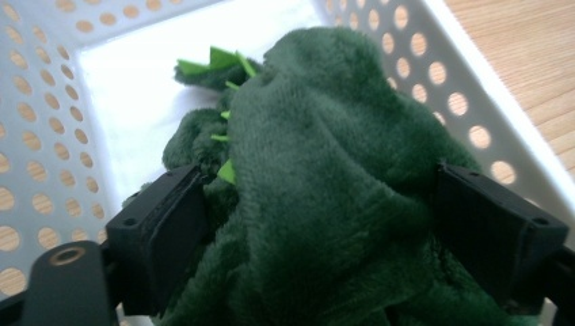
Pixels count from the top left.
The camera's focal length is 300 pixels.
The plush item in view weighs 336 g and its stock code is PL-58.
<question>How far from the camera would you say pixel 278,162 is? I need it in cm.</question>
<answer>7.5</answer>
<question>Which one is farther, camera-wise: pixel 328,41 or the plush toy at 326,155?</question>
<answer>pixel 328,41</answer>
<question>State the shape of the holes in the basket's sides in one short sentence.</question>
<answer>The holes are round.</answer>
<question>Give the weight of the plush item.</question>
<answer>336 g</answer>
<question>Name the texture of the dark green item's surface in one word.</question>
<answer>Fuzzy</answer>
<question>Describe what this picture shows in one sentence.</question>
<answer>Black gripper fingers are positioned around a dark green plush item with bright green spikes in a white perforated basket on a wooden surface.</answer>
